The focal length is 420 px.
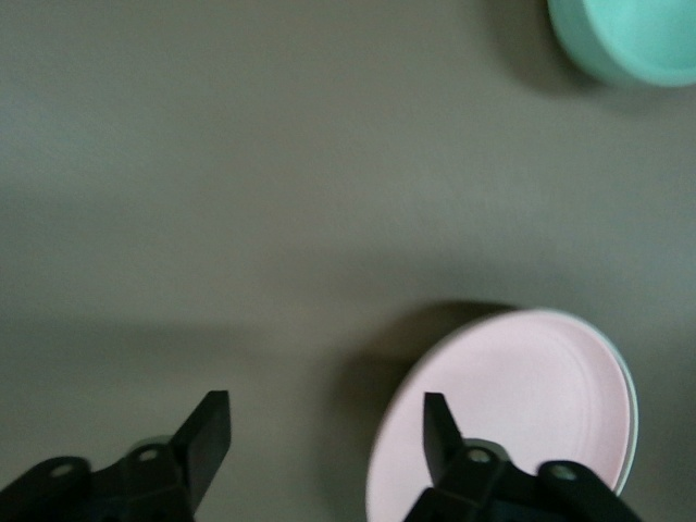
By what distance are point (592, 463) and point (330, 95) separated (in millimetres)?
304

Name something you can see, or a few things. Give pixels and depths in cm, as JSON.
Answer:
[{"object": "pink plate", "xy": [523, 401], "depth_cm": 28.2}]

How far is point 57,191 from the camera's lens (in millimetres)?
221

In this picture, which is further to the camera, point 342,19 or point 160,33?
point 342,19

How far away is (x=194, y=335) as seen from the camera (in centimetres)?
24.6

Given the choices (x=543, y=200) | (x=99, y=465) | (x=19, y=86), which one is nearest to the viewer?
(x=19, y=86)

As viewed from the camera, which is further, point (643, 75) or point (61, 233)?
point (643, 75)

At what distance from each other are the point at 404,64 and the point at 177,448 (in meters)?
0.235

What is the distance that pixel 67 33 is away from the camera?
21.4 cm

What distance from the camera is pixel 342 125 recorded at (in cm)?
25.1

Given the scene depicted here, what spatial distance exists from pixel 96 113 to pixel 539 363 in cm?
30.4

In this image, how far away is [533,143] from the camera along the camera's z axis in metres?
0.280

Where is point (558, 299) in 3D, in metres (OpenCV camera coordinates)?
(0.147, 0.024, 0.298)

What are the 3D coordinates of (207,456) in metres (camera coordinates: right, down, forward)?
(-0.047, 0.062, 0.137)

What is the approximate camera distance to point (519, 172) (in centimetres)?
28.0

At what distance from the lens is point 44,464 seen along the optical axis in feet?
0.337

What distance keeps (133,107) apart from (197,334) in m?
0.130

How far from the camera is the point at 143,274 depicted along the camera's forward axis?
236 mm
